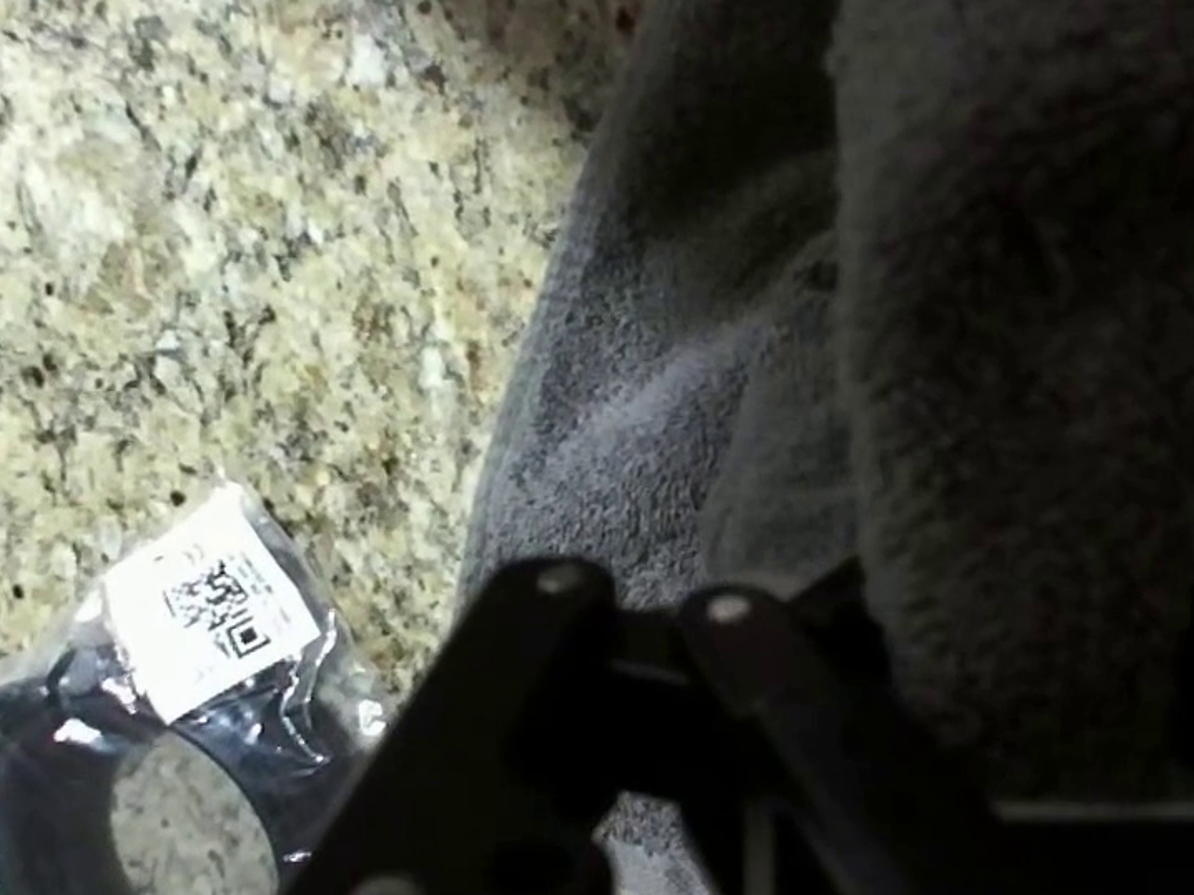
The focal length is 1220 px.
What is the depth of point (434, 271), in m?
0.34
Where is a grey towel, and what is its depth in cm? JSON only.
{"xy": [986, 185], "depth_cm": 11.5}
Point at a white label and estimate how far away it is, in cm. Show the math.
Position in the image: (203, 601)
Endpoints: (124, 650), (274, 562)
Apparent size = √((274 - 124)² + (650 - 562)²) = 174 px
Real size ≈ 5.0 cm
Distance = focal length × real size / apparent size = 1220 × 5.0 / 174 = 35.1 cm
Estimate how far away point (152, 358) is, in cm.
36.6
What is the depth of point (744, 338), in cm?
29.1
